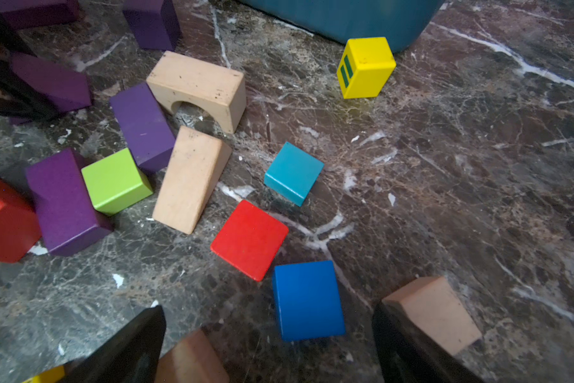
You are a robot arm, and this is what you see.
required lateral move for the blue block at (305,286): right
required lateral move for the green cube at (117,185): left
required lateral move for the yellow cube at (366,65): right
depth reading for the yellow cube at (366,65) (cm): 15.3
TCP to the blue block at (305,286) along tool axis (cm): 1.1
